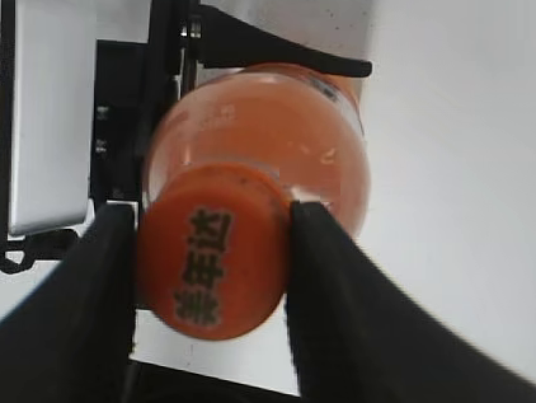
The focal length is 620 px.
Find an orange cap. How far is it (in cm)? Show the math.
Position in the image: (214, 233)
Opposite edges: (212, 164), (212, 338)
Apparent size = 338 - 164 = 174 px
True size ≈ 3.0 cm
Distance from the camera = focal length * true size / apparent size = 620 * 3.0 / 174 = 10.7 cm
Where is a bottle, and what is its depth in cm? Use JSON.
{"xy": [264, 137], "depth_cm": 14.2}
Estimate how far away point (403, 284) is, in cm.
34.9
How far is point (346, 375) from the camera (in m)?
0.07
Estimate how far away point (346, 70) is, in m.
0.25
